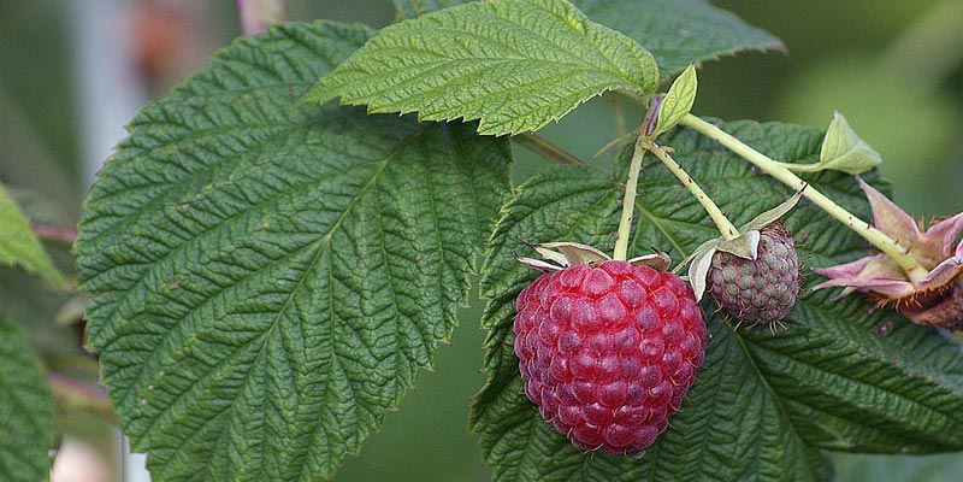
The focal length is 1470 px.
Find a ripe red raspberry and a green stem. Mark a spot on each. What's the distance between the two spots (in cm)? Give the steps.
Ripe red raspberry: at (608, 352), depth ≈ 15.0 cm
Green stem: at (810, 195), depth ≈ 15.9 cm
Offset across the image ≈ 2.8 cm
Depth offset = 15.9 - 15.0 = 0.9 cm
Straight-line distance = √(offset across the image² + depth offset²) = √(2.8² + 0.9²) = 2.9 cm
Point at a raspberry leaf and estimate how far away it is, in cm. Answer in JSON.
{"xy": [675, 101], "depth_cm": 15.6}
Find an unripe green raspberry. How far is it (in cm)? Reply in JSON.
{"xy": [757, 278], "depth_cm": 14.9}
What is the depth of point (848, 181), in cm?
17.0
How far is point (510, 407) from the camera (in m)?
0.17
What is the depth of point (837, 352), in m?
0.17
